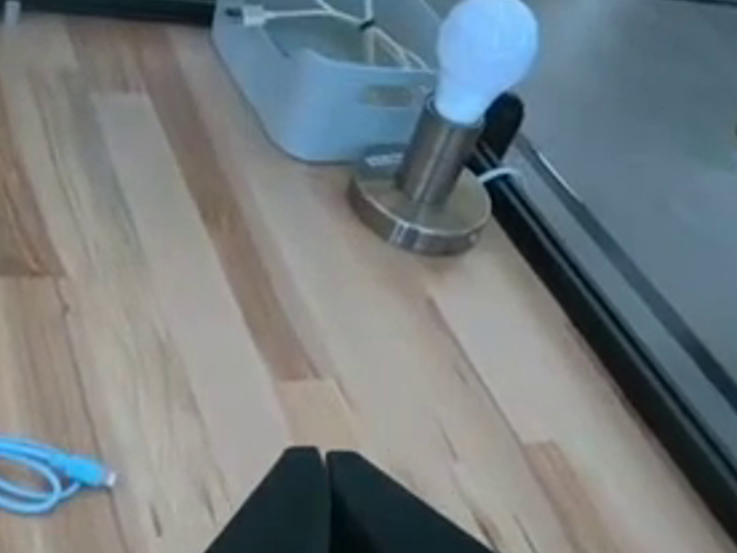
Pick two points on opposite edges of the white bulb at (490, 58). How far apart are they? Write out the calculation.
Real size ≈ 5.4 cm
Edges: (440, 55), (533, 62)
Size in the image = √((533 - 440)² + (62 - 55)²) = 93 px
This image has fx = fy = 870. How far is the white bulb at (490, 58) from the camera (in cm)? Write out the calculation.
Depth = focal length × real size / size in the image = 870 × 5.4 / 93 = 50.5 cm
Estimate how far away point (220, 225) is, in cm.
53.8
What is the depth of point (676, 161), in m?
2.876
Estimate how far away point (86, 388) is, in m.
0.423
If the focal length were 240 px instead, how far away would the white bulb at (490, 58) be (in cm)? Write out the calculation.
Depth = focal length × real size / size in the image = 240 × 5.4 / 93 = 13.9 cm
